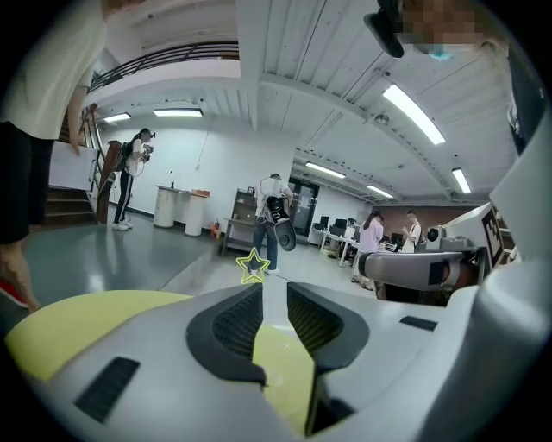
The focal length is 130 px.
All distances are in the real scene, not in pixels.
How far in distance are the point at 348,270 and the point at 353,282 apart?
658 mm

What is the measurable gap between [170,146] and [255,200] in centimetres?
231.5

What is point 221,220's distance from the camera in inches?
95.51

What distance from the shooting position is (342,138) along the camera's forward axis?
89.63 inches

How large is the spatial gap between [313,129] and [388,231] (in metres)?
5.025

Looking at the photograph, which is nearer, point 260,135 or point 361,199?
point 260,135

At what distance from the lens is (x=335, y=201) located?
4.771m

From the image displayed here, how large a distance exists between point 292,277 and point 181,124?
3897 mm

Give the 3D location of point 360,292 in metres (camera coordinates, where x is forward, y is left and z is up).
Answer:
(1.820, -1.404, -1.214)

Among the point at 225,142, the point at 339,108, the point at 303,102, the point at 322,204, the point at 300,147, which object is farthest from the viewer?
the point at 322,204

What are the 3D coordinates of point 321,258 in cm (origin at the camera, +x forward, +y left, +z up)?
(336.4, -120.5, -103.6)

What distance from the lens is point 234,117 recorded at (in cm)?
228.6

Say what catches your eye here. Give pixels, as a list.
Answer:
- dark bag (274, 217)

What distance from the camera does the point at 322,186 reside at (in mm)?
4641

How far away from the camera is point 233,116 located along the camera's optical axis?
7.328 ft

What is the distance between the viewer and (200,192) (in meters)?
2.038

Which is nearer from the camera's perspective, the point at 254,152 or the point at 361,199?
the point at 254,152

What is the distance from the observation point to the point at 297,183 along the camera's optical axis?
4681 mm
